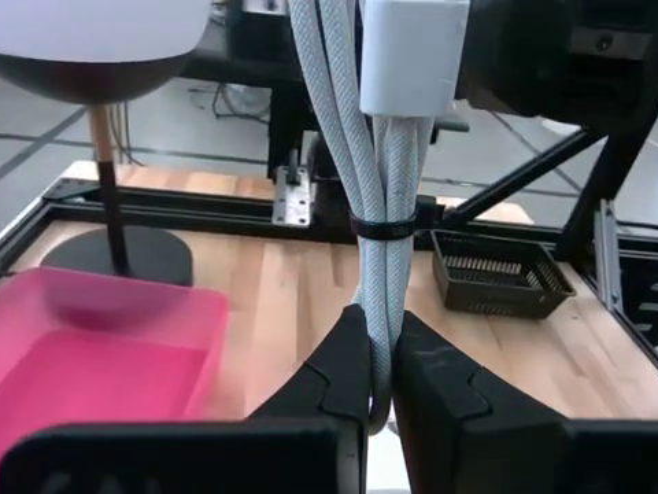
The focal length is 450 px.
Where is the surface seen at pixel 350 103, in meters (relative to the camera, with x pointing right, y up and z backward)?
(0.004, 0.026, -0.082)

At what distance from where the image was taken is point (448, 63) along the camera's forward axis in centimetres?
7.8

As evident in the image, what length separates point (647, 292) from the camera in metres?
0.669

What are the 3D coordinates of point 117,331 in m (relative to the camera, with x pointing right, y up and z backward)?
(-0.203, -0.081, -0.427)

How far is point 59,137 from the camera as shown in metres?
2.794

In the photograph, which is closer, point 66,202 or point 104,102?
point 104,102

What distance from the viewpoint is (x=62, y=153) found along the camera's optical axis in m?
2.640

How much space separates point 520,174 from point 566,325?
0.206 m

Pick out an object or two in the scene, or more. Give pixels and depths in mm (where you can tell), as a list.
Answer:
- bundled silvery cable (374, 163)
- white plug (414, 51): 77 mm

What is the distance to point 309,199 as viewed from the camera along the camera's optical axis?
2.055 ft

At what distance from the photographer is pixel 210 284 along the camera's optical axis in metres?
0.513

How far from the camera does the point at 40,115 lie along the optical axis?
3.059m

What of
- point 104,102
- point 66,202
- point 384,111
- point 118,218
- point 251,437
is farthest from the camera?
point 66,202

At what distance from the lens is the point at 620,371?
0.476 metres

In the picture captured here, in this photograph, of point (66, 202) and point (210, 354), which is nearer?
point (210, 354)

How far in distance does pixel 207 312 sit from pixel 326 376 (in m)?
0.360

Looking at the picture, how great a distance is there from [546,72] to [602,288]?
0.510 meters

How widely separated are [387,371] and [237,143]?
3.067 m
